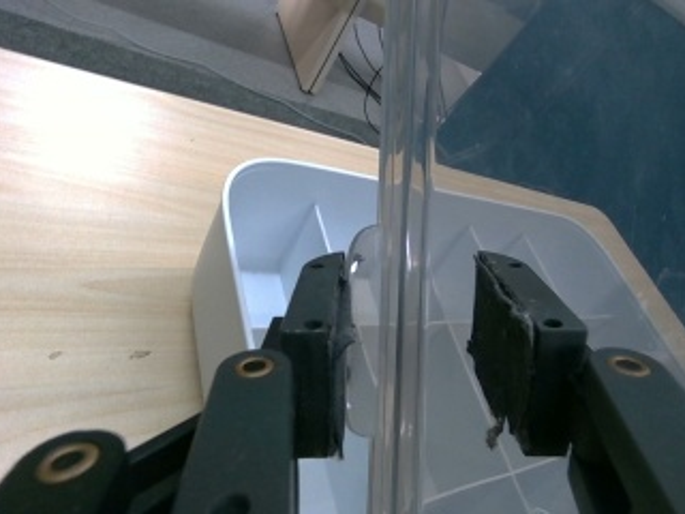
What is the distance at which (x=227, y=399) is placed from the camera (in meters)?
0.063

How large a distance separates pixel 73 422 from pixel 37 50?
1.315m

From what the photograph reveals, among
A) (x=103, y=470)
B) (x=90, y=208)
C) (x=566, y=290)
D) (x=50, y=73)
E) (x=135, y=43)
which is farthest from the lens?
(x=135, y=43)

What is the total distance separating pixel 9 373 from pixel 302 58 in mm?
1535

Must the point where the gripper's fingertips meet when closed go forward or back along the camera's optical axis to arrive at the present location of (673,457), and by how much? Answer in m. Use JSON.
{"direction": "back", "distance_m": 0.063}

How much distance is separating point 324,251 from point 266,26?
1.765m

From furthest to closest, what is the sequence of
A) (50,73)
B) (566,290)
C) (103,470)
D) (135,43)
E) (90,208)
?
(135,43) → (50,73) → (90,208) → (566,290) → (103,470)

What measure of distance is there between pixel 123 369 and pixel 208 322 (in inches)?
1.74

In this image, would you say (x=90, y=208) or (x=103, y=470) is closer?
(x=103, y=470)

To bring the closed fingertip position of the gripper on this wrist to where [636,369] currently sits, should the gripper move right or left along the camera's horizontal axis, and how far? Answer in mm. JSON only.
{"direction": "right", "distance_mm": 26}

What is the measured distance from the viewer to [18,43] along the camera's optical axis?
1165mm

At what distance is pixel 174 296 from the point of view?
0.250 meters

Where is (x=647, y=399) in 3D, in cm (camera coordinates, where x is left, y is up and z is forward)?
(-4.0, -1.9, 5.8)

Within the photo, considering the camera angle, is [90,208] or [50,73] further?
[50,73]

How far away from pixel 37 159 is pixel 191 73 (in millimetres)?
1299

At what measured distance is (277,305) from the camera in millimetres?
275

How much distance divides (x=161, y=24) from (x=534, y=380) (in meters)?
1.707

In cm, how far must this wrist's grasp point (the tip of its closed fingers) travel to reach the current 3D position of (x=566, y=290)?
10.6

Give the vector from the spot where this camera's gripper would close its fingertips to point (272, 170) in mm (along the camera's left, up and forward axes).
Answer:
(51, 48, 115)

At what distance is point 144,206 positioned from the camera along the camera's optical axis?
0.275 meters

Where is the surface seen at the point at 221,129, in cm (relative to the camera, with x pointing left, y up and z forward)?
(8.9, 9.5, 35.0)

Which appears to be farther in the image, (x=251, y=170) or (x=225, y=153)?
(x=225, y=153)

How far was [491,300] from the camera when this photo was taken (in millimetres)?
92

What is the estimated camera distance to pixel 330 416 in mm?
76

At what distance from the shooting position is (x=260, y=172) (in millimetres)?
222

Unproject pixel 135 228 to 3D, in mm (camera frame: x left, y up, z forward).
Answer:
(114, 16, 263)

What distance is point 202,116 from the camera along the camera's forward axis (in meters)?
0.348
